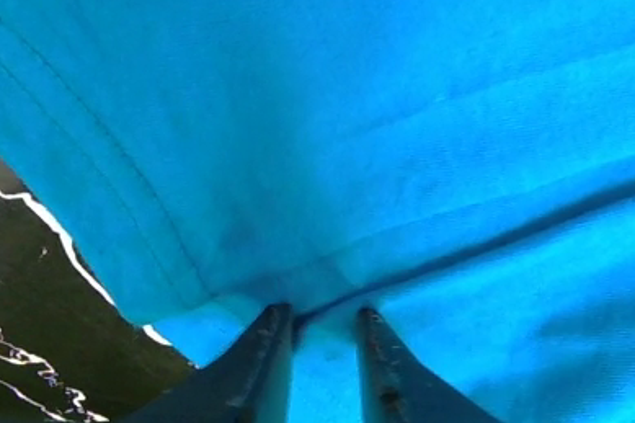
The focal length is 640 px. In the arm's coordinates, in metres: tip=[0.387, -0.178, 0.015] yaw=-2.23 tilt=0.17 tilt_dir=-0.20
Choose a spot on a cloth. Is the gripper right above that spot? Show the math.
Cloth: pixel (461, 84)
Going straight down, the gripper lands at: (324, 318)
Gap right in the picture ≈ 0.022 m
Gap up in the picture ≈ 0.064 m
Picture right, in the arm's axes = (cos(yaw), sin(yaw)) = (cos(-2.23), sin(-2.23)) = (-0.612, -0.790)
Picture up, in the arm's axes = (-sin(yaw), cos(yaw)) = (0.790, -0.612)
Move = gap right · picture right + gap up · picture up = 0.022 · (-0.612, -0.790) + 0.064 · (0.790, -0.612) = (0.037, -0.057) m
Target = tip + move = (0.387, -0.178) + (0.037, -0.057) = (0.424, -0.235) m
Length of the move = √(0.037² + (-0.057)²) = 0.068 m
Lined up (within 0.02 m)? 0.068 ≥ 0.02, so no
